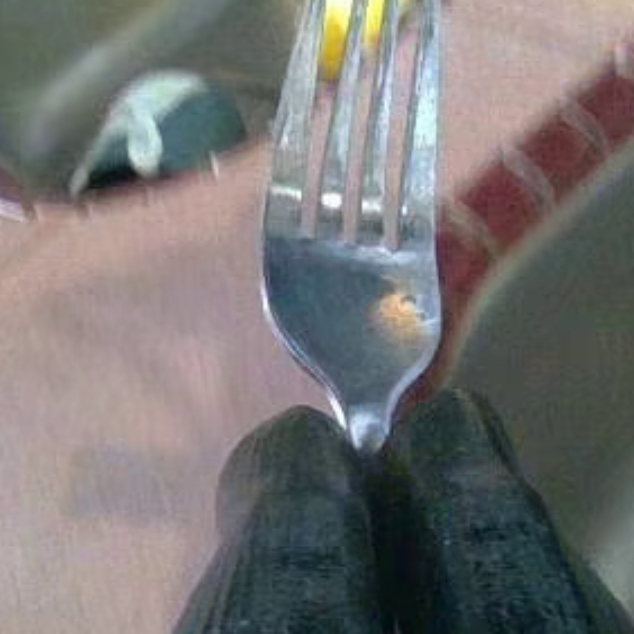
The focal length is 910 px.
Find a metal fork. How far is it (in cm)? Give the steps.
Position in the image: (349, 266)
Opposite edges: (266, 197), (432, 197)
Span in pixels = 432 - 266 = 166 px
Real span ~ 2.3 cm
Distance from the camera = focal length * real span / span in pixels = 910 * 2.3 / 166 = 12.6 cm
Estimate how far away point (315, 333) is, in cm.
11.7
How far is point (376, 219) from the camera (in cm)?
12.2
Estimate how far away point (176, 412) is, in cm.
20.1
